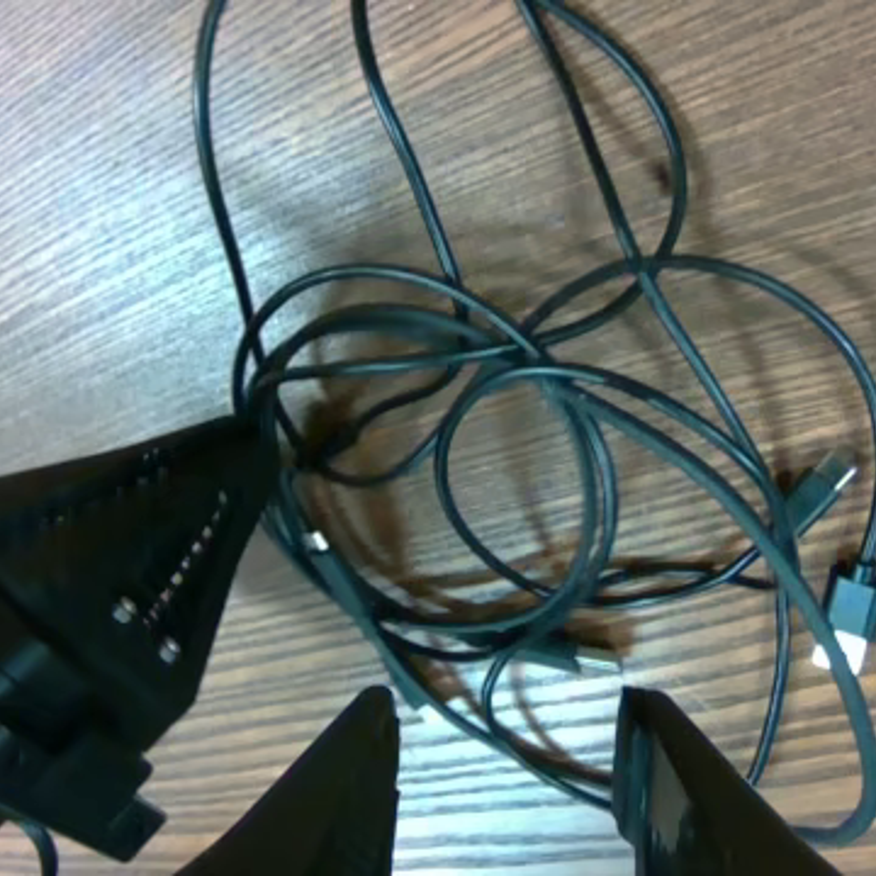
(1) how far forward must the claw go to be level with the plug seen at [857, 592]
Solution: The plug seen at [857, 592]: 9.6 centimetres.
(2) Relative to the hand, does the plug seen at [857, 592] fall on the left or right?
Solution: Right, judging by the image.
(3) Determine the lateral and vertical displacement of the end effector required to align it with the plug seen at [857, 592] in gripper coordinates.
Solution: The gripper should go 8.7 centimetres right and 4.9 centimetres down.
